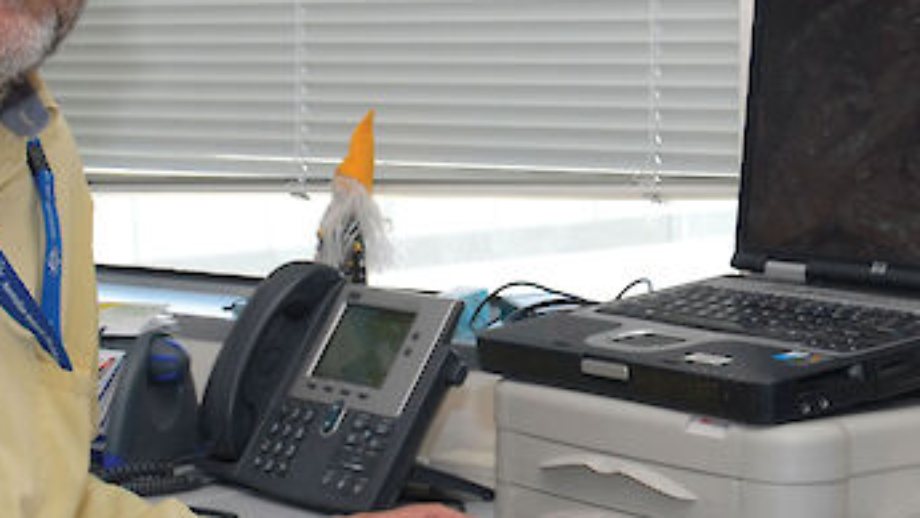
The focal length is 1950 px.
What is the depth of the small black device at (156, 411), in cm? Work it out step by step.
Opposite edges: (144, 333), (157, 496)
Actual span across the view: about 16.8 cm
Span in pixels = sqrt((157 - 144)^2 + (496 - 333)^2) = 164 px
Depth = focal length * actual span / span in pixels = 1950 * 16.8 / 164 = 199.8 cm
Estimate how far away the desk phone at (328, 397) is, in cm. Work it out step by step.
Opposite edges: (403, 288), (303, 509)
Actual span across the view: about 23.7 cm
Span in pixels = sqrt((403 - 303)^2 + (509 - 288)^2) = 243 px
Depth = focal length * actual span / span in pixels = 1950 * 23.7 / 243 = 190.2 cm
